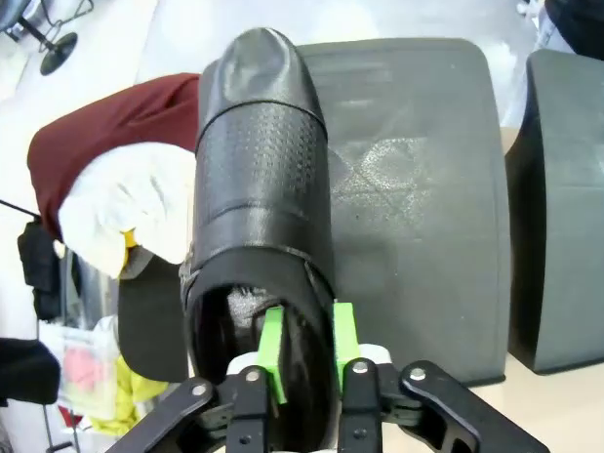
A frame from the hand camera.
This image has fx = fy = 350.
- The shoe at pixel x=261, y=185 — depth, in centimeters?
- 16.0 cm
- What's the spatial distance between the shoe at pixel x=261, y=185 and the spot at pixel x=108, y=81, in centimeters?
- 188.7 cm
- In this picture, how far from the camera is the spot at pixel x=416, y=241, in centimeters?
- 22.2 cm
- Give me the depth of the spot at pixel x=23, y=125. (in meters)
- 1.668 m
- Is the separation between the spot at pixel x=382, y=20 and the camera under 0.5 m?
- No
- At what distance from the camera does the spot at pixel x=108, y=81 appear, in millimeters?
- 1576 mm
